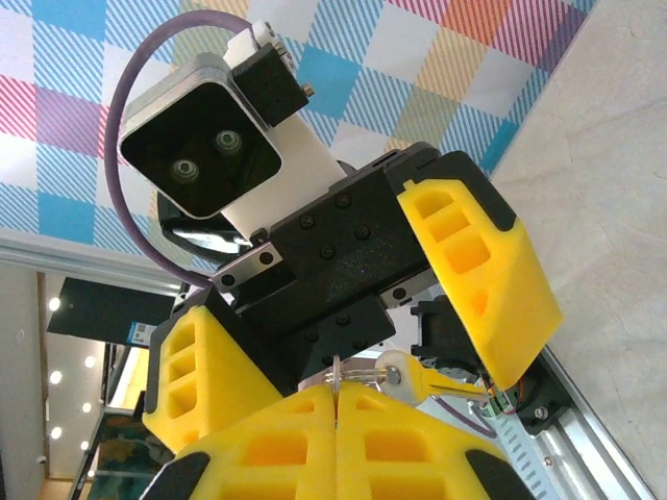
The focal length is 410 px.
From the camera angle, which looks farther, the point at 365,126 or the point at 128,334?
the point at 128,334

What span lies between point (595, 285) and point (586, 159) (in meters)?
0.16

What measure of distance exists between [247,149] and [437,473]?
0.381 ft

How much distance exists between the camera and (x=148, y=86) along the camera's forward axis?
0.58m

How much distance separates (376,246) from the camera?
0.541ft

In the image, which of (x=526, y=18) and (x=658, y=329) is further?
(x=526, y=18)

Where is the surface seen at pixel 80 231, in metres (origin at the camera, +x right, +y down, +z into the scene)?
(-0.437, -0.035, 0.716)

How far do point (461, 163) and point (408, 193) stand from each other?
0.062ft

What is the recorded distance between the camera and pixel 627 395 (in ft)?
1.26

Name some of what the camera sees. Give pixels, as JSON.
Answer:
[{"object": "key", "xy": [433, 381]}]

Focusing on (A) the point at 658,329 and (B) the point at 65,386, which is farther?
(B) the point at 65,386

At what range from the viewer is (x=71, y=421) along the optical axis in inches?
161.96

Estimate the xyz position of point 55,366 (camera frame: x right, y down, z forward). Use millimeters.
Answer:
(-2500, 1051, 3716)

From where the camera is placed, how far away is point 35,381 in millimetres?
3681

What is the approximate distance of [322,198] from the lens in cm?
16.1

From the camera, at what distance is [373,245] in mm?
165

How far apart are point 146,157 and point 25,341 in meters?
4.22

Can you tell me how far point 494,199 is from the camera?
0.11m
